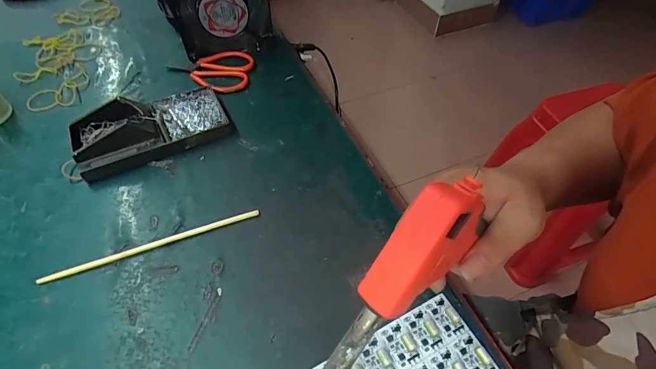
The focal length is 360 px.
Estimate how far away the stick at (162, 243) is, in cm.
33.5
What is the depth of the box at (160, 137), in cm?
40.2
